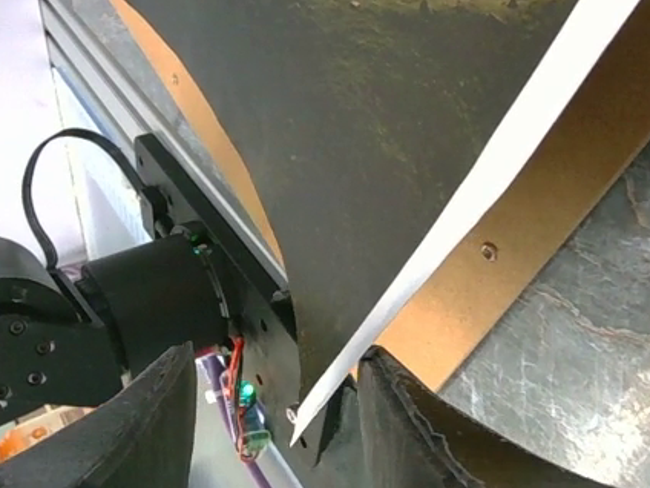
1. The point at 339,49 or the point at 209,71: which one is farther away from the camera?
the point at 209,71
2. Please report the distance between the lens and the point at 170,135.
around 34.6 cm
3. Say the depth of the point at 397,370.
around 12.3 cm
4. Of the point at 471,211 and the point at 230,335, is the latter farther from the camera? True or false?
true
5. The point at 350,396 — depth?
around 26.3 cm
